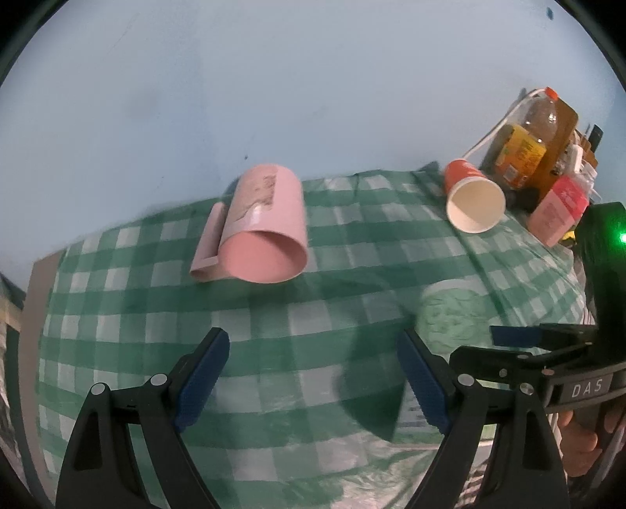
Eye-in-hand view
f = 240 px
the camera and the spot at (386, 157) less than 42 centimetres apart?
Yes.
Of the spot at (290, 305) and the spot at (385, 145), which lies nearer to the camera?
spot at (290, 305)
What's the depth to the spot at (332, 266) (cm)?
23.9
Q: distance between the spot at (438, 409) and the spot at (385, 145) (cm)?
33.0
Who's farther from the camera here, the spot at (389, 307) or the spot at (162, 349)?
spot at (389, 307)
What is the distance between the camera and the spot at (438, 409) (cm)?
6.2
What distance separates the spot at (389, 307) from the spot at (290, 305) (cm)?
9.4
